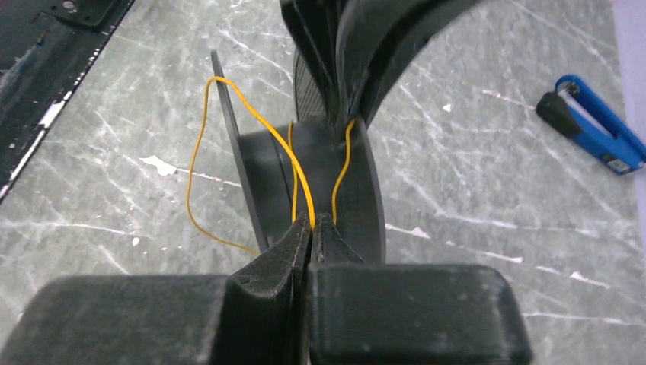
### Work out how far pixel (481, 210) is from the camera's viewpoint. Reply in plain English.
Maybe 394 mm.

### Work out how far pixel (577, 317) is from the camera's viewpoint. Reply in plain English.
Maybe 364 mm.

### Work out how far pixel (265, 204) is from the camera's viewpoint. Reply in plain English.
Maybe 225 mm.

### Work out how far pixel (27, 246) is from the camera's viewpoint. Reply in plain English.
Maybe 311 mm.

